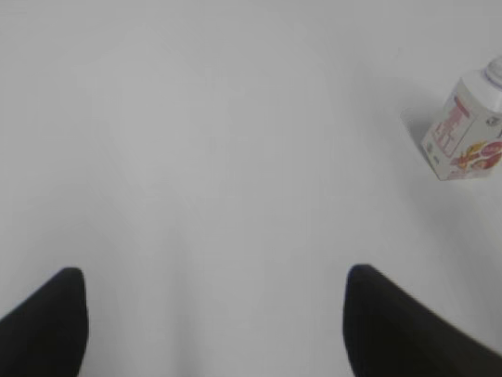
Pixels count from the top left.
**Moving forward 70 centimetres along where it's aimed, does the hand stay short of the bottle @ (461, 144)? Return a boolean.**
false

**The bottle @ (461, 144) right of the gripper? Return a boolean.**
true

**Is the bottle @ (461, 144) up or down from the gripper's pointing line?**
down

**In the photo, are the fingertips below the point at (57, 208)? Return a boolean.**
true

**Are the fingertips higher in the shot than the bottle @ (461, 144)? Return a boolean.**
false

